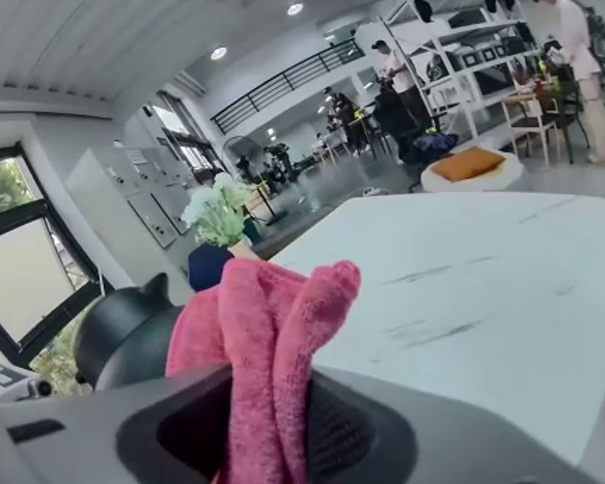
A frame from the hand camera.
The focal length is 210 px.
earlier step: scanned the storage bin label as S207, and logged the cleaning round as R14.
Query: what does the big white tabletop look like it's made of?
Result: it looks like white marble or a marble-patterned surface with grey streaks.
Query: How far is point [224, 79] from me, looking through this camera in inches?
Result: About 141.2 in
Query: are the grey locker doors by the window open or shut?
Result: the locker doors look shut.
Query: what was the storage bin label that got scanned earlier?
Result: the storage bin label was S207.
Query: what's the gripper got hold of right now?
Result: it's holding a pink cloth.
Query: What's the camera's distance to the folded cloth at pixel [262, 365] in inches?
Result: About 3.0 in
